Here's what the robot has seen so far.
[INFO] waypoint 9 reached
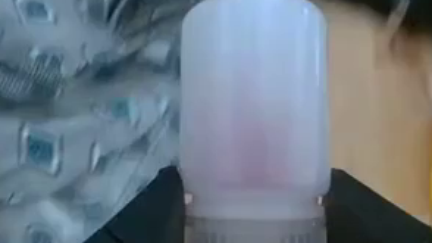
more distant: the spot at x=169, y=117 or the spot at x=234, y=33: spot at x=169, y=117
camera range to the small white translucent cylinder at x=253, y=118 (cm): 9.4
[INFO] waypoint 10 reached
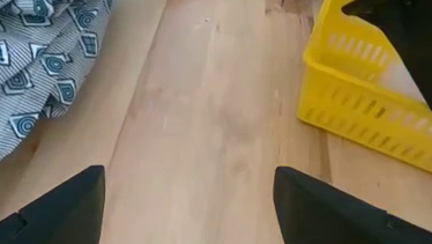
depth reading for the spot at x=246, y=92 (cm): 28.2
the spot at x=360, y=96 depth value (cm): 23.9
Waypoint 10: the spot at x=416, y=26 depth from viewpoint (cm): 20.7
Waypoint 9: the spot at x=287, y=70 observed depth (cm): 9.6
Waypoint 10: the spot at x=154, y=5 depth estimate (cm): 33.4
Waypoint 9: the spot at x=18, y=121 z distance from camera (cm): 19.6
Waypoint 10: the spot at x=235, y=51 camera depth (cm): 31.2
